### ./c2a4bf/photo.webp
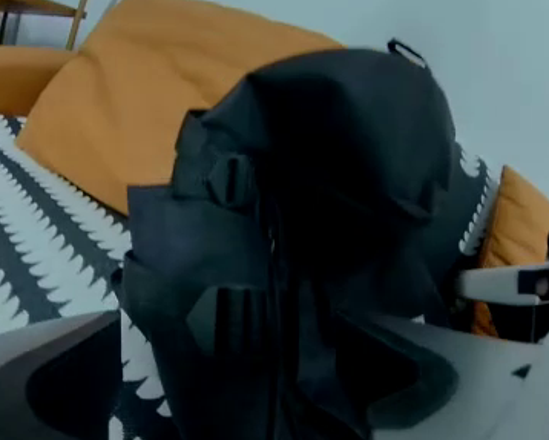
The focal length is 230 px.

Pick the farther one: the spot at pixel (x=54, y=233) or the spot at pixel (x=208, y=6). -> Looks like the spot at pixel (x=208, y=6).
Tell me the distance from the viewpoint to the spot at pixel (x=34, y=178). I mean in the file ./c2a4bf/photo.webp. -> Looks like 186 millimetres.
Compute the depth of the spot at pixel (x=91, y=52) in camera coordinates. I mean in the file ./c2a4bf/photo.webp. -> 223 millimetres, roughly.
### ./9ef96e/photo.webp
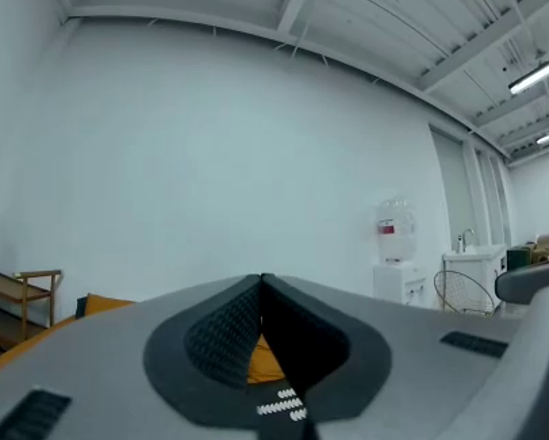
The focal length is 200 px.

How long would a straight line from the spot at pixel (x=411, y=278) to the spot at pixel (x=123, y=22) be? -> About 2997 millimetres apart.
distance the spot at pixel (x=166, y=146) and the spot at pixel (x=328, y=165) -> They're about 1129 millimetres apart.
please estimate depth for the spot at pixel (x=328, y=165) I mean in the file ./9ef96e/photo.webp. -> Somewhere near 1474 millimetres.
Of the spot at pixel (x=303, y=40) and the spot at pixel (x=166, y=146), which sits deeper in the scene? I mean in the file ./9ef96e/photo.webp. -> The spot at pixel (x=303, y=40), it's more distant.
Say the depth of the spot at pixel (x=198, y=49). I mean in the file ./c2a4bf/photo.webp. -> 235 millimetres, roughly.
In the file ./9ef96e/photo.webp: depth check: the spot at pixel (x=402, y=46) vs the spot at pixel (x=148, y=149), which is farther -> It's the spot at pixel (x=402, y=46).
